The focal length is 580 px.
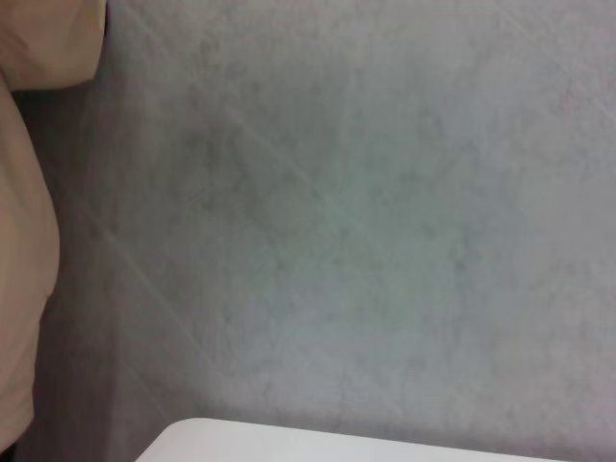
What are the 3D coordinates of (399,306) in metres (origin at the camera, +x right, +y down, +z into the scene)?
(0.087, 0.065, 0.520)

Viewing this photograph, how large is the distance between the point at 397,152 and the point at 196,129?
0.615 ft

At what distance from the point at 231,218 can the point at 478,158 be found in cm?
22.6

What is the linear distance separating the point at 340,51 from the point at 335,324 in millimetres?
243

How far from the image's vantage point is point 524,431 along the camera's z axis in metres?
0.506

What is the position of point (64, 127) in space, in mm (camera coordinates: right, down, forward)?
(-234, -105, 583)

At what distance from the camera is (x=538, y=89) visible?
1.554 feet

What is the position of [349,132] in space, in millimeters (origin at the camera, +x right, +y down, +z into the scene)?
(42, -89, 513)

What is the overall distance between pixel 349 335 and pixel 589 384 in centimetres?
20.1

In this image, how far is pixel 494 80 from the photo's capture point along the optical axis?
48.1 cm

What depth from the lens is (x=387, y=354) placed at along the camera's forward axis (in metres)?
0.528

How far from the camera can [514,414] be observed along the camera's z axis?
0.507 m

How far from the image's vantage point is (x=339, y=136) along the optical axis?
1.692 ft

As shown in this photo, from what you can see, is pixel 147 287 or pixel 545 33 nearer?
pixel 545 33

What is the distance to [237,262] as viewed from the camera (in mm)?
553

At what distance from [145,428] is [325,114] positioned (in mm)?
359

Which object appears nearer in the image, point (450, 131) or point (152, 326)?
point (450, 131)

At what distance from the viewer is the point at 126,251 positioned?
0.580 meters

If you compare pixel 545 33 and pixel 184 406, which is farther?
pixel 184 406

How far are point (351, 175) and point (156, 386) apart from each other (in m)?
0.287

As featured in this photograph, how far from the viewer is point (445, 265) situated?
507 millimetres
